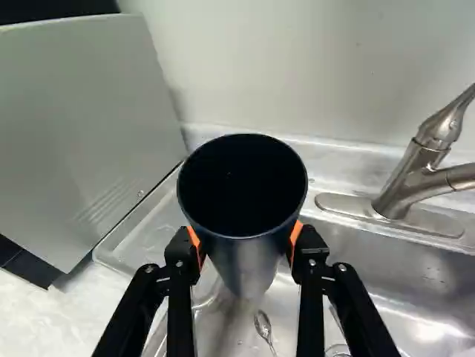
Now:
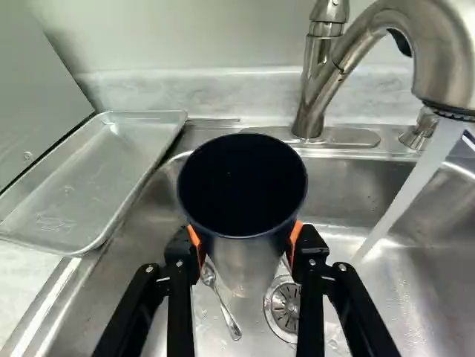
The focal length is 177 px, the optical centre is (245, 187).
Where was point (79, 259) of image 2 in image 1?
hidden
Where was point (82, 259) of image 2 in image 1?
hidden
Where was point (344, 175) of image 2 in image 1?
[418, 258]
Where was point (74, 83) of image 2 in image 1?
[178, 128]
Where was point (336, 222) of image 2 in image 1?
[398, 297]
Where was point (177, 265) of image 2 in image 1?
on the gripper
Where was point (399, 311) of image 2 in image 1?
out of view
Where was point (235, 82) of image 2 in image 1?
[318, 150]
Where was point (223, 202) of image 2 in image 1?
moved
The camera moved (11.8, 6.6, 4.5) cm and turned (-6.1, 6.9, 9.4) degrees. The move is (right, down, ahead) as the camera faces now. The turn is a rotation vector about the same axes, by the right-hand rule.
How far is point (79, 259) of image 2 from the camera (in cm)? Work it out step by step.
In image 1: hidden, so can't triangulate
Depth by eye ≈ 22.4 cm
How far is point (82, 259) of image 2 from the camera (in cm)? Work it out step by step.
In image 1: hidden, so can't triangulate
Depth by eye ≈ 22.4 cm
